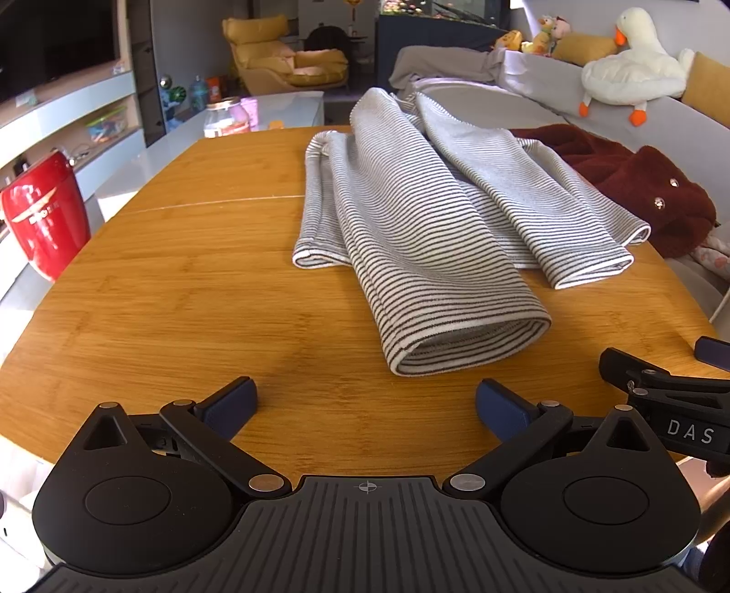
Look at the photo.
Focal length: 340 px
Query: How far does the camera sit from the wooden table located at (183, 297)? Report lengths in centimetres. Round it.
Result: 20 centimetres
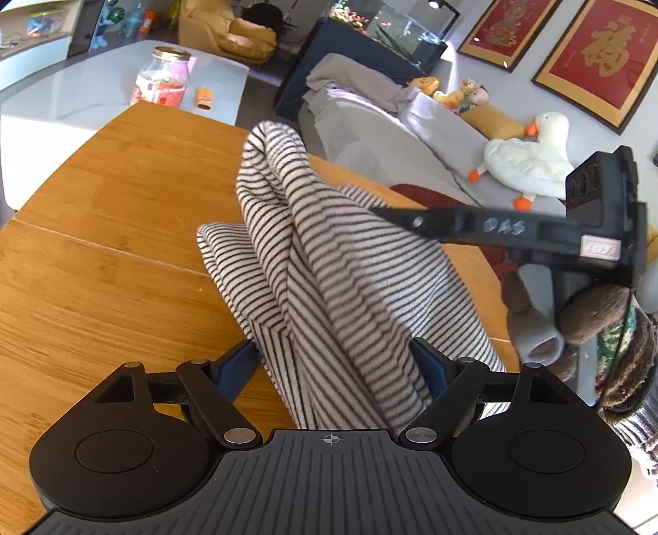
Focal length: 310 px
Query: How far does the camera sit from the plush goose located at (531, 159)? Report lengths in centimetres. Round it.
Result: 105 centimetres
